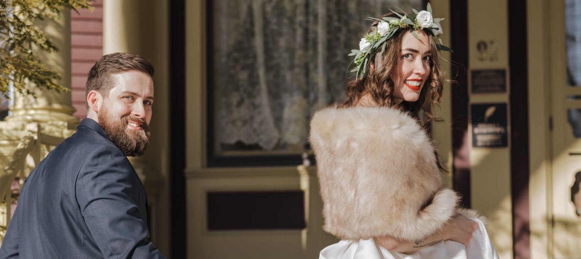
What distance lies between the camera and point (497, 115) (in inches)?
238

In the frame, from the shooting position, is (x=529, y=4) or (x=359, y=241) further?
(x=529, y=4)

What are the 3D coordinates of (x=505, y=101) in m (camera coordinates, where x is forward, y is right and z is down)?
(6.03, 2.10, -0.27)

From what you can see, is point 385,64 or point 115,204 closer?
point 115,204

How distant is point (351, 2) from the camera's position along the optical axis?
652cm

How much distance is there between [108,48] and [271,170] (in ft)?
6.48

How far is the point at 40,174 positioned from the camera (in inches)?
75.2

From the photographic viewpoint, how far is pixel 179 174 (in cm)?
639

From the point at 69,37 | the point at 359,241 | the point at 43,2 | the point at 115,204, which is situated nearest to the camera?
the point at 115,204

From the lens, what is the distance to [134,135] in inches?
78.9

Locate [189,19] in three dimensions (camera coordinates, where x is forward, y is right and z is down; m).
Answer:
(6.43, -1.06, -1.15)

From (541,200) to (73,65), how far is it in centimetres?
497

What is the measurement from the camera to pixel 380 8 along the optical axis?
651 centimetres

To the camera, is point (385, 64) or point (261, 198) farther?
point (261, 198)

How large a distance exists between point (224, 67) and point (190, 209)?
1538mm

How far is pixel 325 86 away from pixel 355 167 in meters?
4.35

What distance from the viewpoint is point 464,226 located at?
2420 millimetres

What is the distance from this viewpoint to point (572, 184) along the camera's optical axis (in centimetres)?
595

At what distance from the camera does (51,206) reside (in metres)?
1.81

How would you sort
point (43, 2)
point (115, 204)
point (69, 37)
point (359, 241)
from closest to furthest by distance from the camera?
point (115, 204) → point (359, 241) → point (43, 2) → point (69, 37)

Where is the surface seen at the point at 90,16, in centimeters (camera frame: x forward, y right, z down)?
(661, -214, -121)

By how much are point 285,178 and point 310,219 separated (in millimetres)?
483

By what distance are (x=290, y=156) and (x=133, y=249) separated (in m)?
4.70
